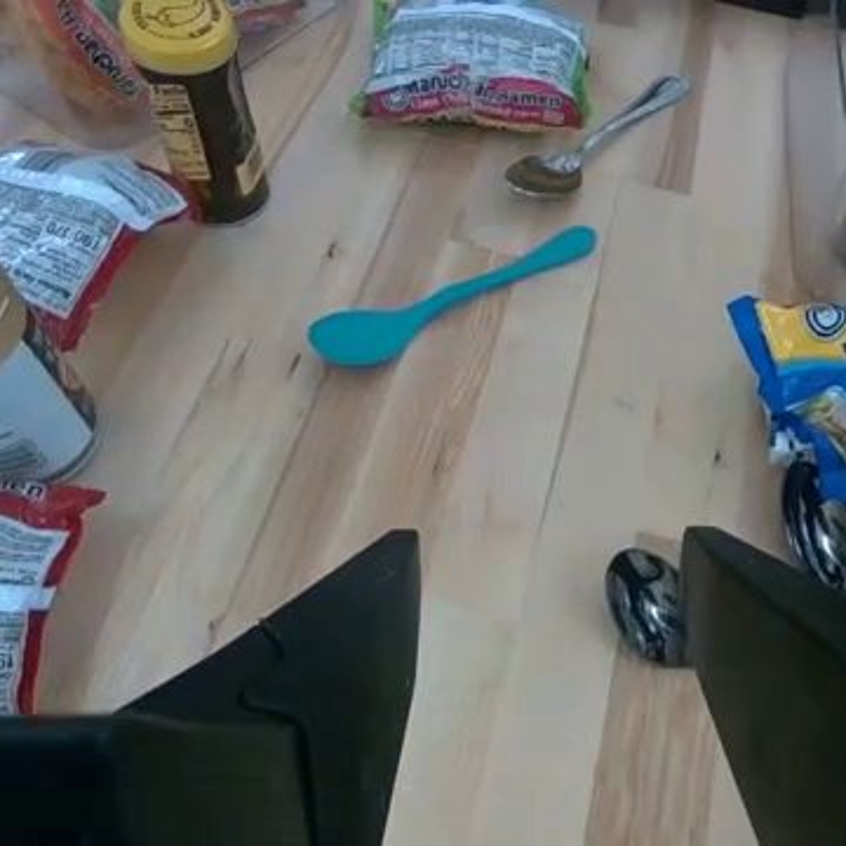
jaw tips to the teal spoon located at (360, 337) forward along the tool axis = 28.0 centimeters.
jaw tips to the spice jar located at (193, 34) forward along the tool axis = 27.8 centimeters.
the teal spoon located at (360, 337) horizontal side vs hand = Left.
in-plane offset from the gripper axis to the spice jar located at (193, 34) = Left: 14.4 centimeters, up: 10.7 centimeters.
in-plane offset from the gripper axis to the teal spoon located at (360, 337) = Left: 7.8 centimeters, down: 3.1 centimeters.
